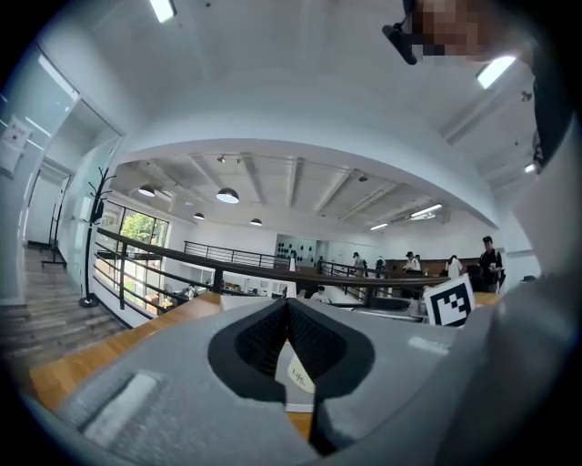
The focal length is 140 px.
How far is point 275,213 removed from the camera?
740.9cm

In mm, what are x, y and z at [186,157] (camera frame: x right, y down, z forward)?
(-3343, -2381, 3474)

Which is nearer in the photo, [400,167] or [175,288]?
[400,167]

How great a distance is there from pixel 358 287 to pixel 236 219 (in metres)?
7.16

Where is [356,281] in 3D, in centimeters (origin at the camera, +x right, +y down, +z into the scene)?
(55.1, 42.3, 105.7)

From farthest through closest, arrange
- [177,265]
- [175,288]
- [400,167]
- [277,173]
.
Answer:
[177,265]
[175,288]
[277,173]
[400,167]

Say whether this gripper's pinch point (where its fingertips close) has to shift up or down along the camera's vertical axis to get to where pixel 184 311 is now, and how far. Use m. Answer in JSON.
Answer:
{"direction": "down", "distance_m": 0.346}

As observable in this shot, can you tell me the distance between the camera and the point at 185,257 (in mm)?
1025

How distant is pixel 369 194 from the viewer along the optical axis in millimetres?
4700

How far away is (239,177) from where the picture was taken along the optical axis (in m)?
4.89

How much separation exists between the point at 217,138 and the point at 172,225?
738.2 centimetres

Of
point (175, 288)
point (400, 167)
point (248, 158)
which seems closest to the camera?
point (400, 167)

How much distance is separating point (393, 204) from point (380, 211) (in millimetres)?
943

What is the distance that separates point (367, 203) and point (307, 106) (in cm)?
469.6

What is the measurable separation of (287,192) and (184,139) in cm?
484.1

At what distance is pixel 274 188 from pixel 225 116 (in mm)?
4543

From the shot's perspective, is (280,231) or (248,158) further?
(280,231)

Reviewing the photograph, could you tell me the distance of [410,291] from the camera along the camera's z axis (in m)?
2.00

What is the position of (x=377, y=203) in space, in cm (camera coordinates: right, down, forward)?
(357.0, -116.4, 501.9)

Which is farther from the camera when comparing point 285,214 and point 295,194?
point 285,214

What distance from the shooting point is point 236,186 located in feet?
18.14

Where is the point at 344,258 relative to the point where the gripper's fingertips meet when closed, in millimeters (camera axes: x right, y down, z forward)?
(2881, 1421, 6952)

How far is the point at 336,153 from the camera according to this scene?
1.27 meters

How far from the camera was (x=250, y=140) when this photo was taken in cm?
123.1

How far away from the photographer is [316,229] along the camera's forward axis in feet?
24.37

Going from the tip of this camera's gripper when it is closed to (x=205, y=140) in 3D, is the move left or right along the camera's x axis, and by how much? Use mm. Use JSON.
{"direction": "left", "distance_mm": 960}

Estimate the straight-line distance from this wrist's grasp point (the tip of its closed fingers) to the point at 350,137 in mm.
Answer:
1720
